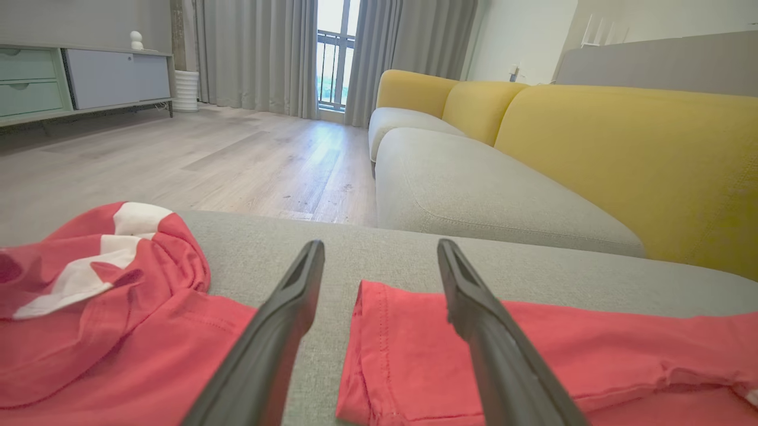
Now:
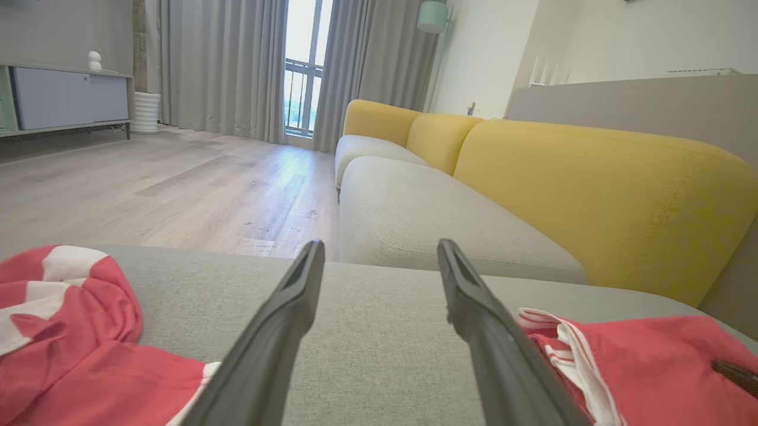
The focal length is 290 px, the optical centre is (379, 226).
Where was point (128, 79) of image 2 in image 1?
[168, 58]
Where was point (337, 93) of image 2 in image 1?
[369, 64]
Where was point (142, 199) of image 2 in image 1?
[188, 174]
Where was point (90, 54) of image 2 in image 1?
[132, 34]
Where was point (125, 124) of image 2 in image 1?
[168, 103]
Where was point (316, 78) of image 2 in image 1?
[348, 49]
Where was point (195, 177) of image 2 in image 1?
[234, 152]
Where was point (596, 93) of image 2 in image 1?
[660, 52]
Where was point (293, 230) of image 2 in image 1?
[330, 203]
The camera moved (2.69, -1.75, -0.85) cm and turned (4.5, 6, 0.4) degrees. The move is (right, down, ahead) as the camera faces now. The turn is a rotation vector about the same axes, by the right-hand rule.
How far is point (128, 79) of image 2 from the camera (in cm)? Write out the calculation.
In image 1: (168, 58)
Lens distortion: too large to triangulate
Depth by eye ~ 214.4 cm
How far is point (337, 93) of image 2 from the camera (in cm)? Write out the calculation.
In image 1: (369, 64)
Lens distortion: small
Corrected for the turn = (369, 64) rotated by (-4.5, -6, -0.4) degrees = (338, 92)
Parallax in x = 338 - 337 = 1 px, too small to triangulate
Depth by eye ~ 338.8 cm
